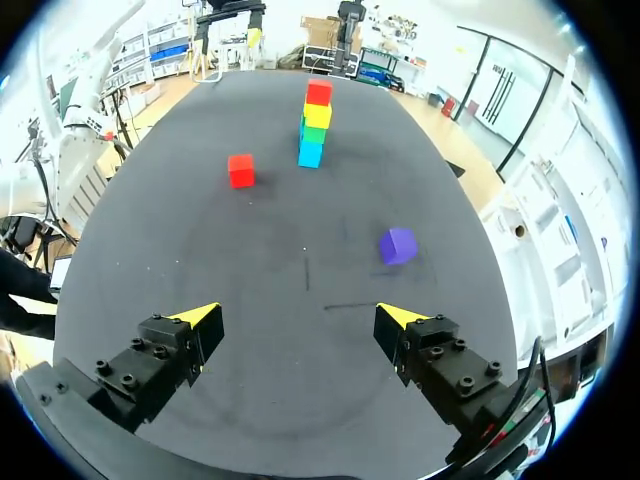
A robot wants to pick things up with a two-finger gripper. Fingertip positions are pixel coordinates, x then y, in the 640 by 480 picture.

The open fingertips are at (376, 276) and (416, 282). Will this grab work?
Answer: No

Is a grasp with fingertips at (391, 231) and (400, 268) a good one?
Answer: Yes

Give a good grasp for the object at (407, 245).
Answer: [[392, 225], [405, 275]]

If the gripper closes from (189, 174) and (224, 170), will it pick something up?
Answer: No

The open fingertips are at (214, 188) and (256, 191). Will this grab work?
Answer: No

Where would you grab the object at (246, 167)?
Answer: [[222, 177], [261, 174]]

